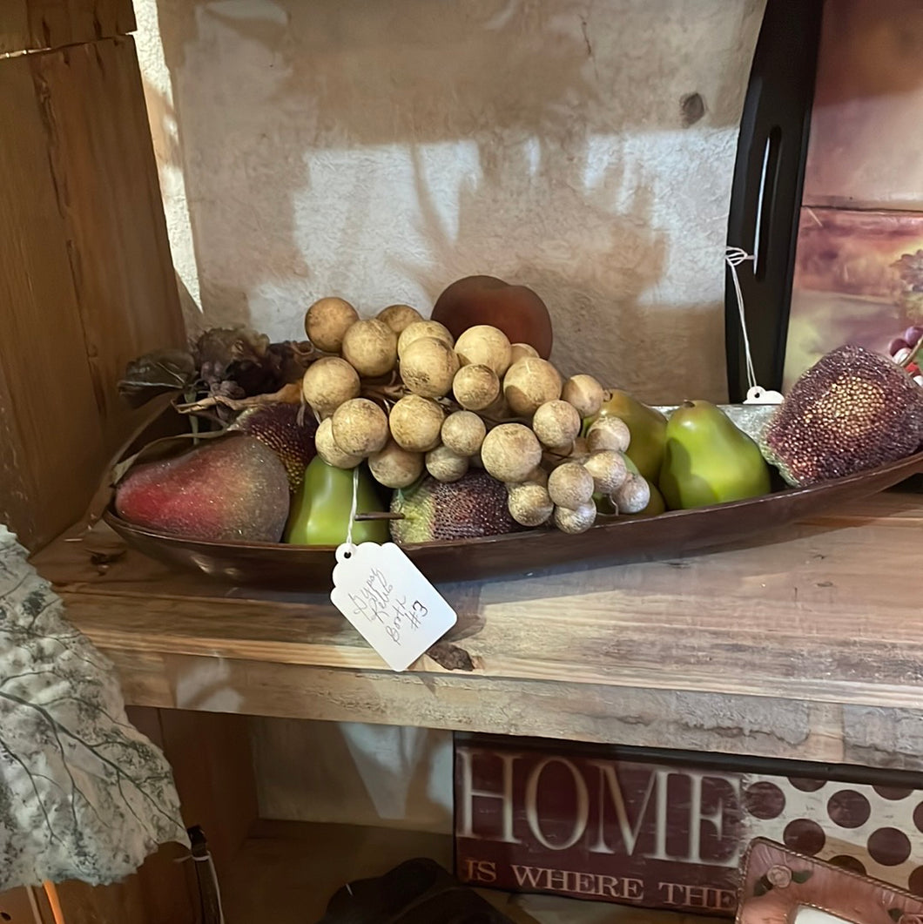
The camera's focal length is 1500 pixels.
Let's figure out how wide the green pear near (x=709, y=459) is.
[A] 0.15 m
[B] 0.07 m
B

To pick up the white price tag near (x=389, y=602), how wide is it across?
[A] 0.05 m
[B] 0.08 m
A

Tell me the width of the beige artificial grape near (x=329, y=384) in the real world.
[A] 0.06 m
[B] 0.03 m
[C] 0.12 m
B

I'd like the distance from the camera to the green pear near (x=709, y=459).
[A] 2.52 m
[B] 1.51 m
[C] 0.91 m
C

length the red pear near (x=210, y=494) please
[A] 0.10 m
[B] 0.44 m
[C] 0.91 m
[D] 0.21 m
A

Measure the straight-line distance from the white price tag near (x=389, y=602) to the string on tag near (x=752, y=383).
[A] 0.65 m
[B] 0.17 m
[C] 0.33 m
C

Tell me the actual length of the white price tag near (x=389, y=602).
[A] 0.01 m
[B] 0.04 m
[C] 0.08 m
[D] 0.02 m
C

